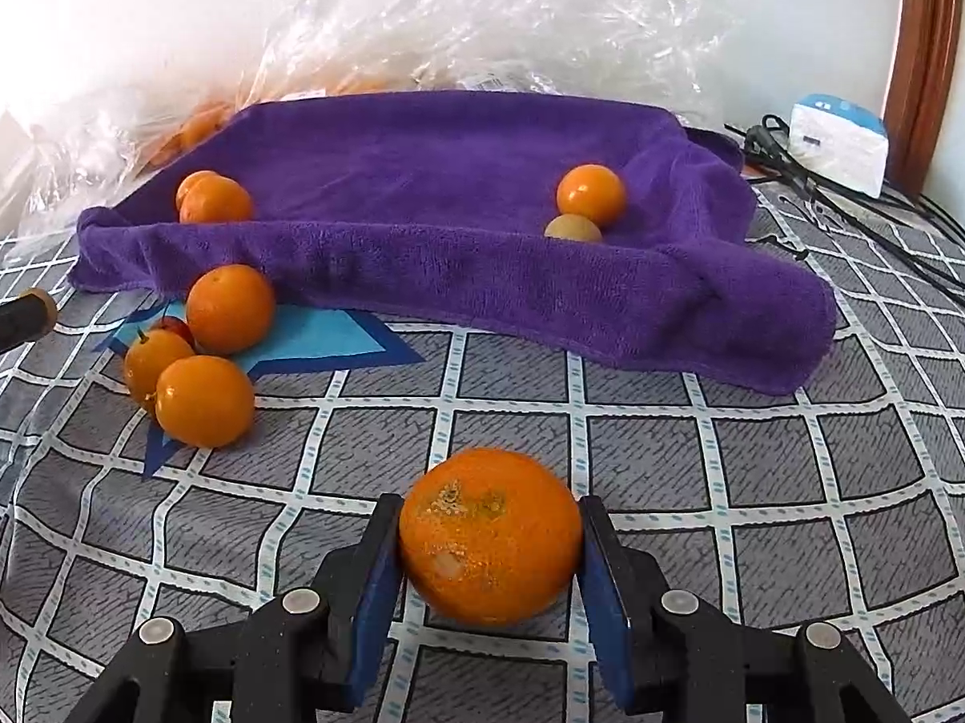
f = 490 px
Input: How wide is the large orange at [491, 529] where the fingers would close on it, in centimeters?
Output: approximately 3.8 cm
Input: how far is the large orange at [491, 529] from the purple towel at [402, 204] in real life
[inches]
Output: approximately 8.3 in
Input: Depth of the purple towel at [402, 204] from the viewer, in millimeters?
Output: approximately 255 mm
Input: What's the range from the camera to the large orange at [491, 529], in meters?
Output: approximately 0.094 m
